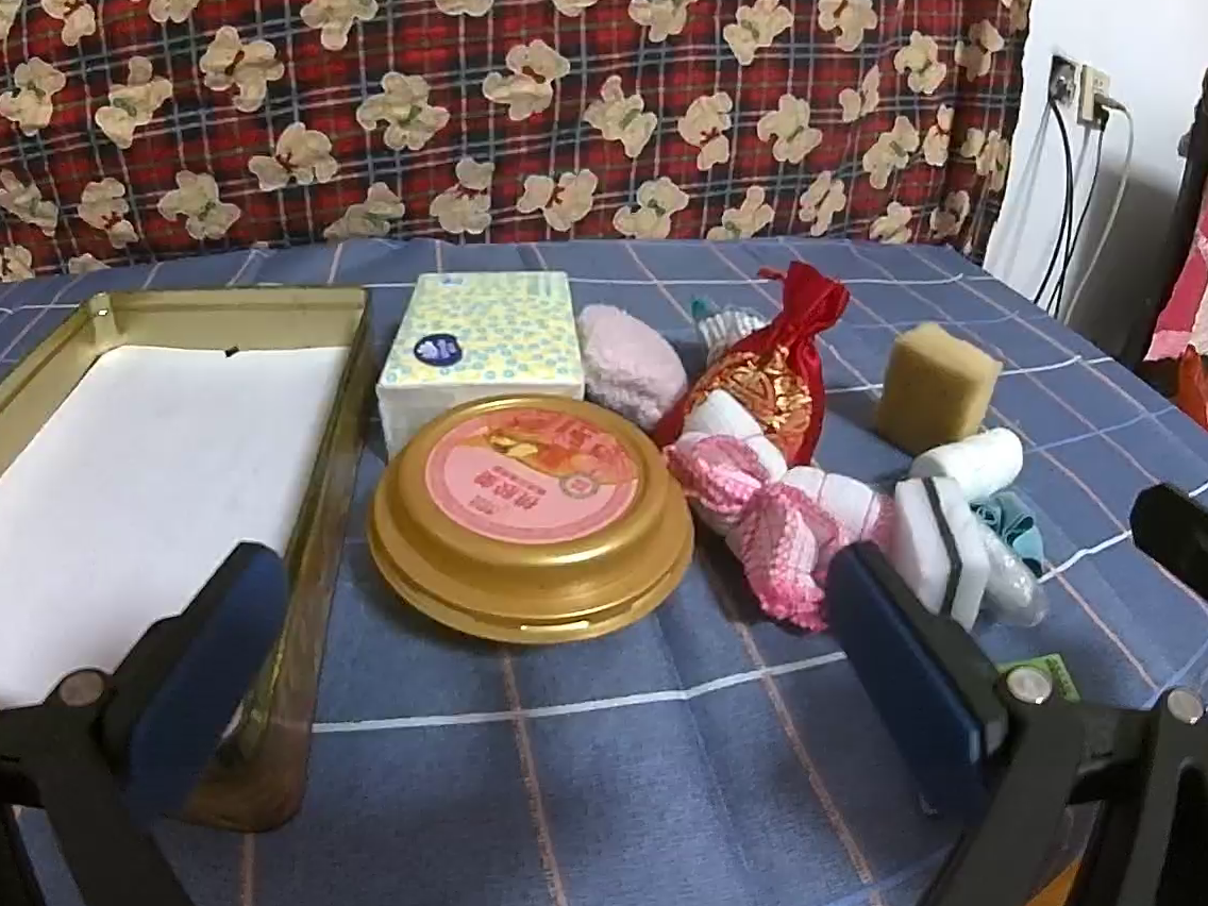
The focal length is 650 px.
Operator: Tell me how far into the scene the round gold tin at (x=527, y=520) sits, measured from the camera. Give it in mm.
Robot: 204
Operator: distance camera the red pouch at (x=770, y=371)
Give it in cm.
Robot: 28.2
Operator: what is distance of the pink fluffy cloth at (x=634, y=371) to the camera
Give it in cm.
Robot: 31.2
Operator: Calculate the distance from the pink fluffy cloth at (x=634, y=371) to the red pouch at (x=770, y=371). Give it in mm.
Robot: 66
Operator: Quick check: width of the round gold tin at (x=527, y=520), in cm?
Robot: 11.3
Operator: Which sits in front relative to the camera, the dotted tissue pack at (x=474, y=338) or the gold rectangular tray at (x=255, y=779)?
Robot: gold rectangular tray
